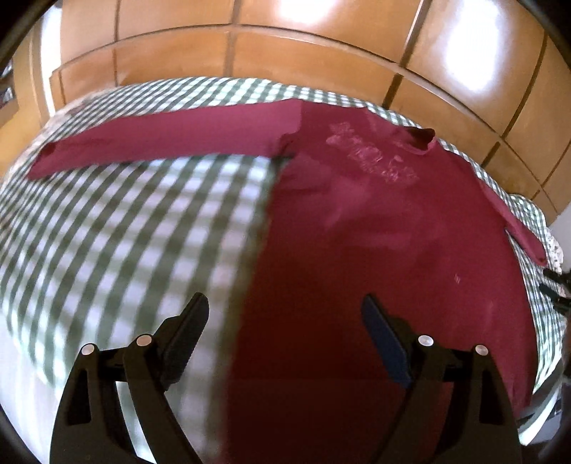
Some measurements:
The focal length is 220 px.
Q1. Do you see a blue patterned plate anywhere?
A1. no

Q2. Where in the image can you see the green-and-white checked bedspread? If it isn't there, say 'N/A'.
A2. (124, 232)

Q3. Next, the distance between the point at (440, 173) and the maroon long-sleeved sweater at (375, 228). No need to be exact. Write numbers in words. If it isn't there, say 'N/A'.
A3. twenty-two centimetres

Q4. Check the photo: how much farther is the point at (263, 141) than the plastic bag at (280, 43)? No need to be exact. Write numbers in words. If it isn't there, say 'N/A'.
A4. N/A

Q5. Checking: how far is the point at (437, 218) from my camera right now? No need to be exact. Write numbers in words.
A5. twenty-two centimetres

